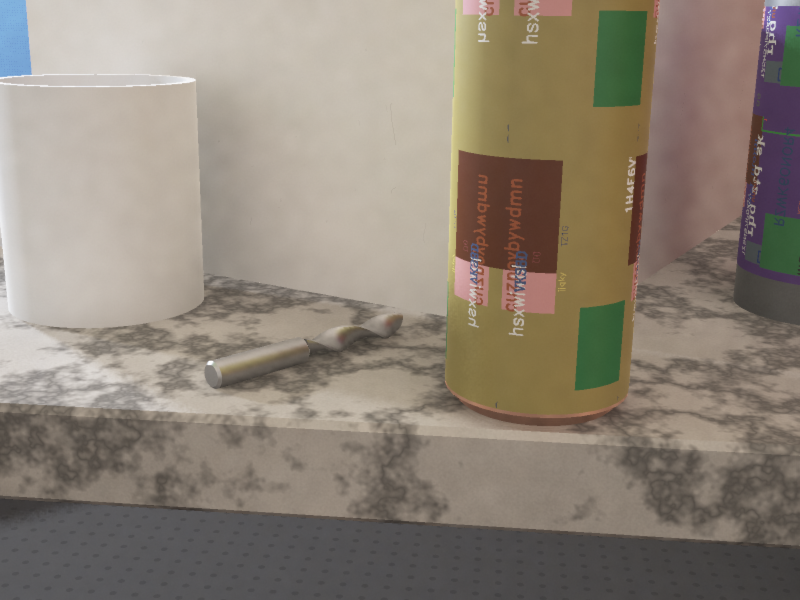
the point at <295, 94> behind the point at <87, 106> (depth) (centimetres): 5.2
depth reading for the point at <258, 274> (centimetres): 41.9
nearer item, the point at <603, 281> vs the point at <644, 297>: point at <603, 281>
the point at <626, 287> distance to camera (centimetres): 27.3
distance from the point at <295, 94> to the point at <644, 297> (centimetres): 15.9
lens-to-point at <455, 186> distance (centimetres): 27.6
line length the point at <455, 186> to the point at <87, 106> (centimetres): 13.7
